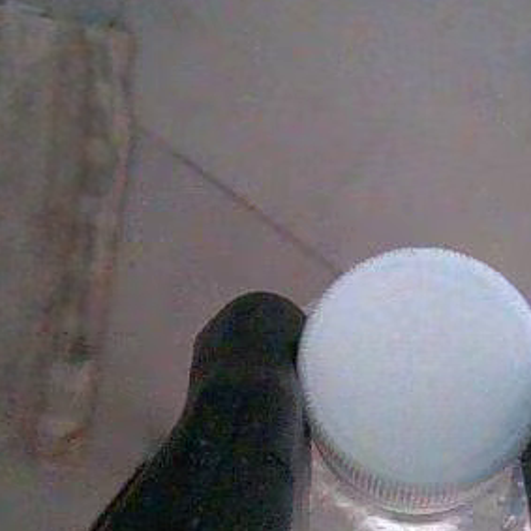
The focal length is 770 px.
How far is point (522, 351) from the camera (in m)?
0.085
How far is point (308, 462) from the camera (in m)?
0.083
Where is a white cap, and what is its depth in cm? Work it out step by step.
Location: (421, 353)
Endpoints: (319, 445), (525, 301)
Size in the image = √((525 − 319)² + (445 − 301)²) = 251 px
Actual size ≈ 2.8 cm
Depth = focal length × actual size ÷ size in the image = 770 × 2.8 ÷ 251 = 8.6 cm
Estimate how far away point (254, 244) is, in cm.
65.5
